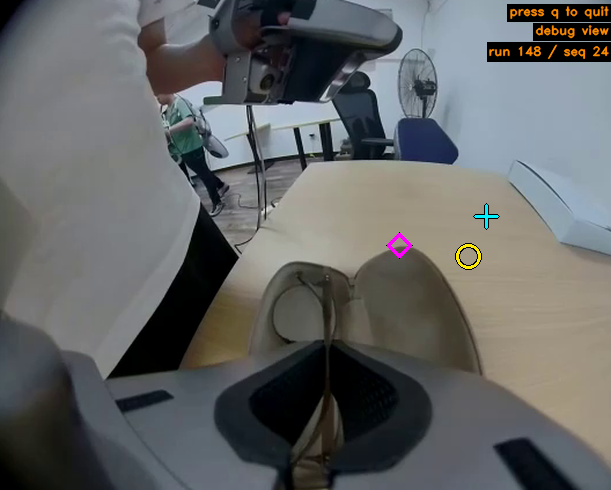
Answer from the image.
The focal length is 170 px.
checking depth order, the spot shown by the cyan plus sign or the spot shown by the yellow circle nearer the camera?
spot shown by the yellow circle
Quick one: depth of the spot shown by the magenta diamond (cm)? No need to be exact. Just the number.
21
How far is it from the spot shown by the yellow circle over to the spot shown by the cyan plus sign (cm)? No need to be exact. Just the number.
13
